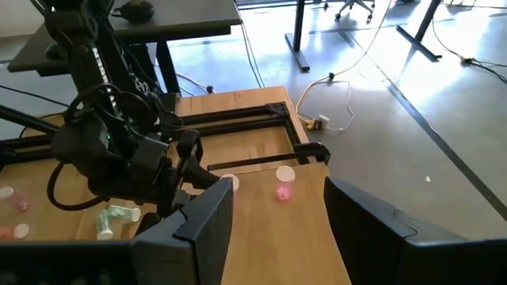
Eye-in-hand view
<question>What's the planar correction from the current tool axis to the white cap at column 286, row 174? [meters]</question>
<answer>right 0.03, then down 0.11</answer>
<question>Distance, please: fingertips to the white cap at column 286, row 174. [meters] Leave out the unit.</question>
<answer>0.25</answer>
